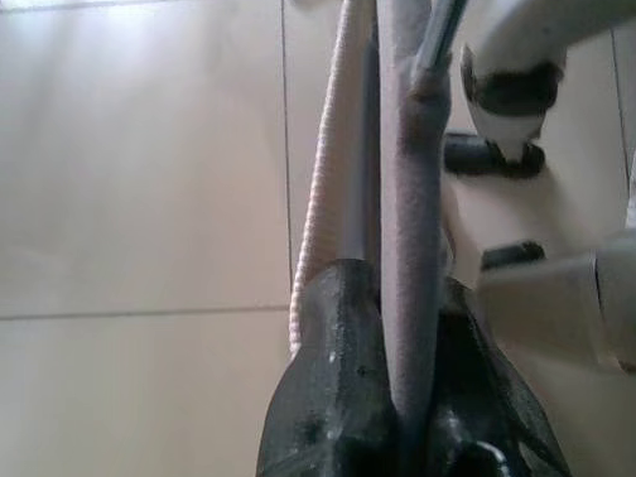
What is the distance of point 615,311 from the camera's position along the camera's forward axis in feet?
0.98

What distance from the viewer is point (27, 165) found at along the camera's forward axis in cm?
91.7

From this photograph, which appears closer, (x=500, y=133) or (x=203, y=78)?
(x=500, y=133)

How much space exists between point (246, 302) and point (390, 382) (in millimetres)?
800

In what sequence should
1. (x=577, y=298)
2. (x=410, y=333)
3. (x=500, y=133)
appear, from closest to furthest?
(x=410, y=333) < (x=577, y=298) < (x=500, y=133)

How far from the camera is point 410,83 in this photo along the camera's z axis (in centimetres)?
6.2

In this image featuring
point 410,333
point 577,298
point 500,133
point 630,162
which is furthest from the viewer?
point 630,162

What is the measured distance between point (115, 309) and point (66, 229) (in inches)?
6.63

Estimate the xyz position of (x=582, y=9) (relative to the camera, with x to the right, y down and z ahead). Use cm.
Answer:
(19.5, -16.9, 36.4)

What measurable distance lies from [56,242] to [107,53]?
345mm

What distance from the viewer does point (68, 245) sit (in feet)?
2.94

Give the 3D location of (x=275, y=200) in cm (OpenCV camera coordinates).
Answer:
(-7.0, -6.4, 85.5)

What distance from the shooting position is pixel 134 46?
90.6 centimetres

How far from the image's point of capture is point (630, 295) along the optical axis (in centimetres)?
28.7

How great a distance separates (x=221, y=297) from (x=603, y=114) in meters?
0.70

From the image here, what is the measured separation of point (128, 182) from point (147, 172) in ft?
0.12

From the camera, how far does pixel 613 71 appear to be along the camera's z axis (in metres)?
0.82

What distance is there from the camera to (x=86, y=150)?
2.967ft

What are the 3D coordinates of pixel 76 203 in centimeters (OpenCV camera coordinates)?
(-42.0, -6.0, 90.1)

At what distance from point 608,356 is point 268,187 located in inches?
24.71

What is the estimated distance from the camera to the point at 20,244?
90.8 cm

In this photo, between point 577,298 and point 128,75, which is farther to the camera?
point 128,75
